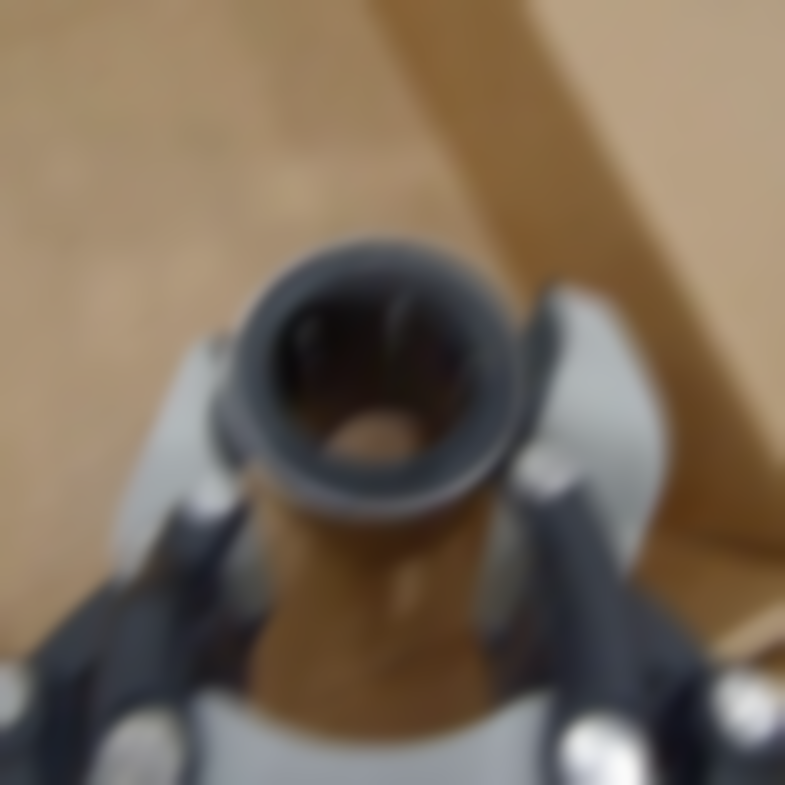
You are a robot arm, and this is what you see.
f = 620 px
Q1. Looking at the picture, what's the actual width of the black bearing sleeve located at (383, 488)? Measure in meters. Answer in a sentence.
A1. A gripper closing on the black bearing sleeve located at (383, 488) needs an opening of about 0.052 metres.

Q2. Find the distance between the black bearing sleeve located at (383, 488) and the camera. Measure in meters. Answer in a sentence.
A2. From where the picture was taken, the black bearing sleeve located at (383, 488) is about 0.098 metres away.

